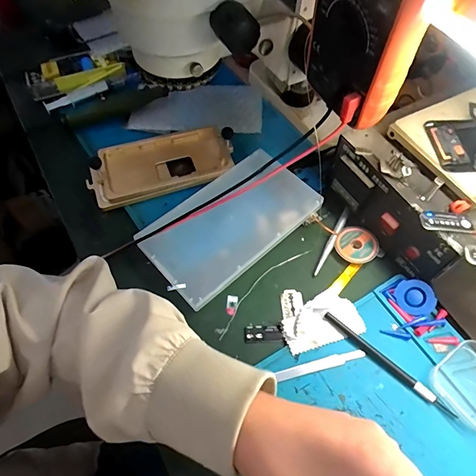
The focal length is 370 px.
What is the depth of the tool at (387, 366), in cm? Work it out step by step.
Edges: (324, 316), (457, 418)
Real span across the line of sight ≈ 15.7 cm
Apparent span = √((457 - 324)² + (418 - 316)²) = 168 px
Distance from the camera = focal length · real span / apparent span = 370 · 15.7 / 168 = 34.6 cm
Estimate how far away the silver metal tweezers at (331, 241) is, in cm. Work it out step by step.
Edges: (348, 208), (314, 277)
Real span across the line of sight ≈ 8.6 cm
Apparent span = √((348 - 314)² + (277 - 208)²) = 77 px
Distance from the camera = focal length · real span / apparent span = 370 · 8.6 / 77 = 41.3 cm
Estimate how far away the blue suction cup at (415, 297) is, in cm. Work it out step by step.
Edges: (394, 297), (436, 298)
Real span across the line of sight ≈ 4.2 cm
Apparent span = √((436 - 394)² + (298 - 297)²) = 42 px
Distance from the camera = focal length · real span / apparent span = 370 · 4.2 / 42 = 37.0 cm
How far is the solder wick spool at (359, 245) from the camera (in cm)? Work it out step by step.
Edges: (334, 246), (379, 246)
Real span across the line of sight ≈ 5.0 cm
Apparent span = 379 - 334 = 45 px
Distance from the camera = focal length · real span / apparent span = 370 · 5.0 / 45 = 41.1 cm
